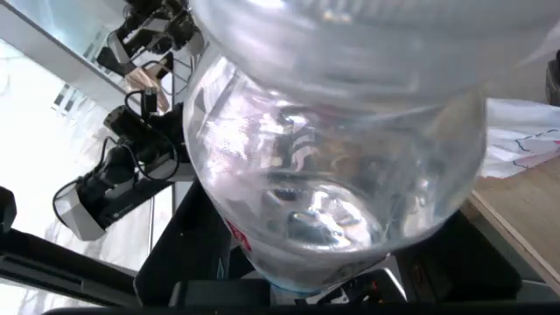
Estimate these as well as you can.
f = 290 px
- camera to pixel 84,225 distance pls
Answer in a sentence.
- The depth is 728 mm.
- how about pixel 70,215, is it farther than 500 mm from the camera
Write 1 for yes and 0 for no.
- 1
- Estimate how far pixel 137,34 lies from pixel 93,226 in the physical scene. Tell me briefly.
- Estimated: 1582 mm.
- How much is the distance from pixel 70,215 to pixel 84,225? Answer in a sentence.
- I'd say 41 mm.
